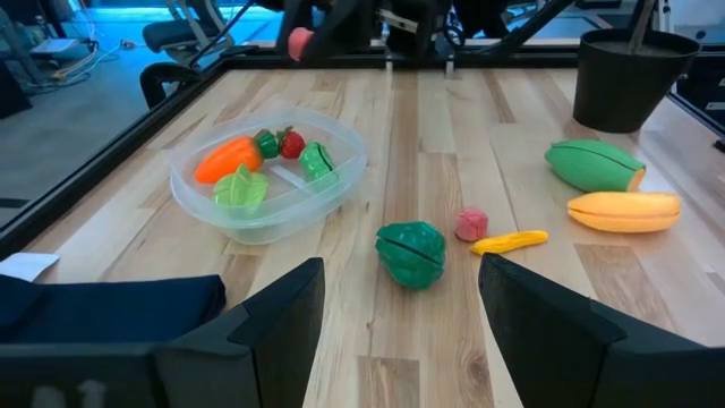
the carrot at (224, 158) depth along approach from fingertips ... 271 mm
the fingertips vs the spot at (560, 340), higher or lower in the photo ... Higher
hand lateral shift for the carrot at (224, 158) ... Left by 155 mm
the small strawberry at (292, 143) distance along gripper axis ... 312 mm
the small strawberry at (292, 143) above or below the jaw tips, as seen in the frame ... Above
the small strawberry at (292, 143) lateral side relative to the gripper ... Left
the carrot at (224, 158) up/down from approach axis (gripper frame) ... Down by 24 mm
